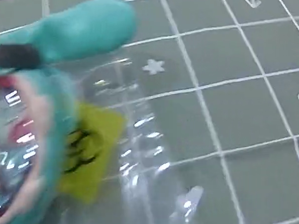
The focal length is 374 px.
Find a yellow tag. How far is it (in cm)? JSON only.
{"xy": [93, 143], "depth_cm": 17.5}
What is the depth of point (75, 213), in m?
0.203
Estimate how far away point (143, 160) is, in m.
0.211
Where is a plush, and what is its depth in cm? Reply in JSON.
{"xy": [1, 137], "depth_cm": 17.9}
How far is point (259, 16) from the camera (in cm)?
24.7
